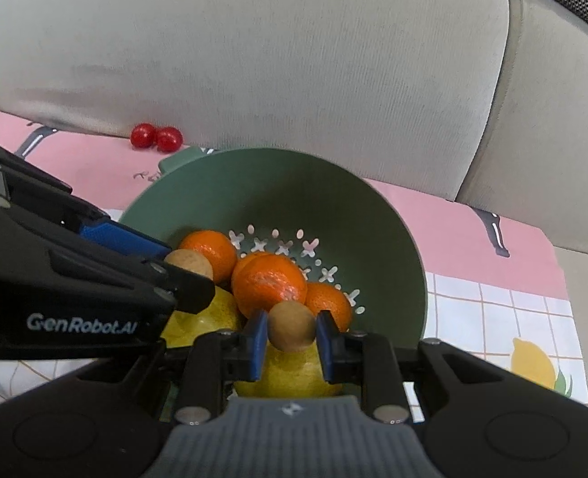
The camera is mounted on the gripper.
the spot at (x=554, y=140) camera range: 11.4in
more distant: the spot at (x=99, y=222) or the spot at (x=311, y=77): the spot at (x=311, y=77)
camera-to-spot at (x=544, y=255) distance: 12.1in
the spot at (x=273, y=123) distance from viewpoint: 13.3in
depth order the spot at (x=74, y=39) vs the spot at (x=548, y=339) - farther: the spot at (x=74, y=39)
true distance the spot at (x=554, y=140) to the spot at (x=548, y=339): 8.8in
